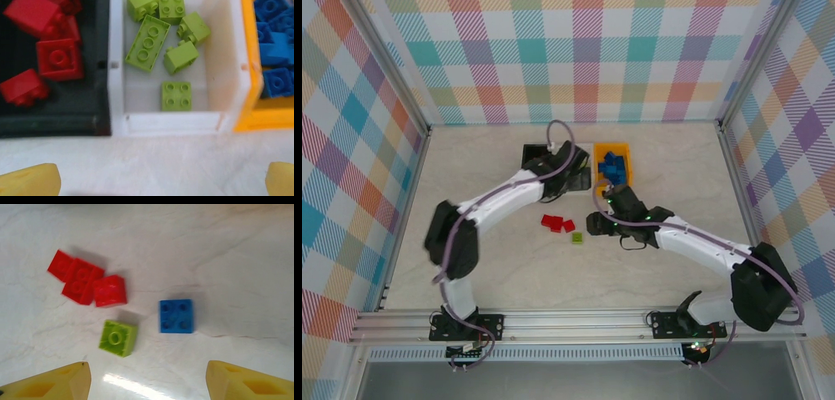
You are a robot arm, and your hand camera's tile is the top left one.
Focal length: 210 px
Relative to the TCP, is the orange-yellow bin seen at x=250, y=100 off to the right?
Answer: yes
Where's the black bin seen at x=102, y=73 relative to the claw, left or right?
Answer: left
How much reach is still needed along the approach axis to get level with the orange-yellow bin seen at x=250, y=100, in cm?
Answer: 10.0 cm
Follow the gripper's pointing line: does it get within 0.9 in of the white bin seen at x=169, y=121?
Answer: no
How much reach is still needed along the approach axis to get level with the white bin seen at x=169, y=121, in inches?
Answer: 4.0 in
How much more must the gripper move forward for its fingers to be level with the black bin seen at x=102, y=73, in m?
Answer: 0.087 m
